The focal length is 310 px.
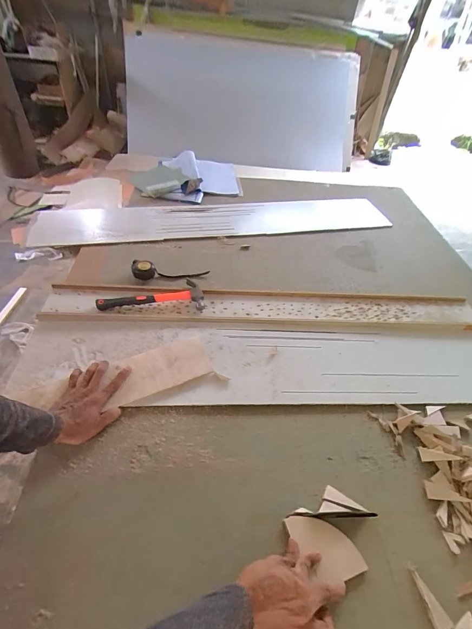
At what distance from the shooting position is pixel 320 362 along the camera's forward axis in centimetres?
72.3

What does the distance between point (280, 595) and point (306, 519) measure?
132mm

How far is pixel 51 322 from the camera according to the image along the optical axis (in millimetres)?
733

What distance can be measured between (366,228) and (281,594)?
1100 millimetres

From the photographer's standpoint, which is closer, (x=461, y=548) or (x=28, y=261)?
(x=461, y=548)

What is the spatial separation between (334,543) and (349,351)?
39.7 cm

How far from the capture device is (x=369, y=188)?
132.7cm

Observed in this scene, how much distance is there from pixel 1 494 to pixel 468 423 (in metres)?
1.516

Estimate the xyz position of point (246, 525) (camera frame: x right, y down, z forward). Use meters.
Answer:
(0.017, 0.348, 0.507)

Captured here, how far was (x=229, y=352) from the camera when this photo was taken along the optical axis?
0.723 m

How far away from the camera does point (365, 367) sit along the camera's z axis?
28.51 inches

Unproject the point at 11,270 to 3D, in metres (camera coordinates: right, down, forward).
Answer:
(-1.414, -0.274, 1.933)

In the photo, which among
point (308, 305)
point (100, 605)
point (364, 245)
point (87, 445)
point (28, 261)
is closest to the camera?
point (100, 605)

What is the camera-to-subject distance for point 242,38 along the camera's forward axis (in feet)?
6.652

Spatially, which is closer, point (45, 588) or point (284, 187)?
point (45, 588)

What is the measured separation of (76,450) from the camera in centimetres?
55.9

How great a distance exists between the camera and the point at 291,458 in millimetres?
590

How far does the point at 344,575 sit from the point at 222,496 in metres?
0.215

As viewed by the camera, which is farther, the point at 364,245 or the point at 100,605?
the point at 364,245

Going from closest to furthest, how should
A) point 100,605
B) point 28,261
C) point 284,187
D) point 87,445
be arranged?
point 100,605, point 87,445, point 284,187, point 28,261

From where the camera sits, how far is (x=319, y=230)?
111.1 centimetres

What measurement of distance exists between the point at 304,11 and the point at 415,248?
1.456 metres

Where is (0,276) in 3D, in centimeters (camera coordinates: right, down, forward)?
(-146.2, -23.7, 191.1)
